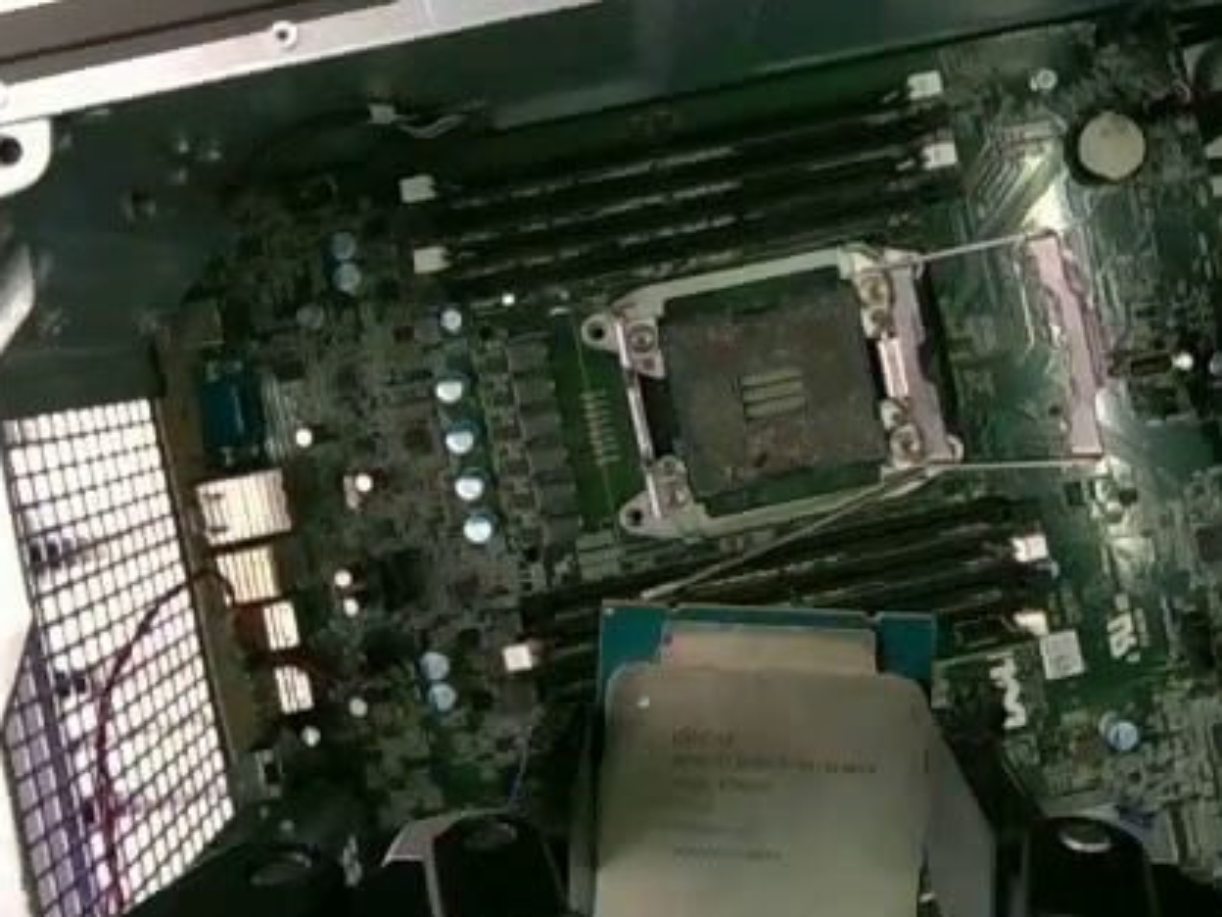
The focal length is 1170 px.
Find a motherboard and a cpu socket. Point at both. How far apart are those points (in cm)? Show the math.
Motherboard: pixel (868, 336), depth ≈ 34.5 cm
Cpu socket: pixel (776, 389), depth ≈ 34.4 cm
Difference in the image plane ≈ 3.1 cm
Depth difference = 34.5 − 34.4 = 0.1 cm
Total distance = √(difference in the image plane² + depth difference²) = √(3.1² + 0.1²) = 3.1 cm
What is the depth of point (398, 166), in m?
0.344
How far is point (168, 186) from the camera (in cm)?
27.6
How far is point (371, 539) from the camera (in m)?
0.342
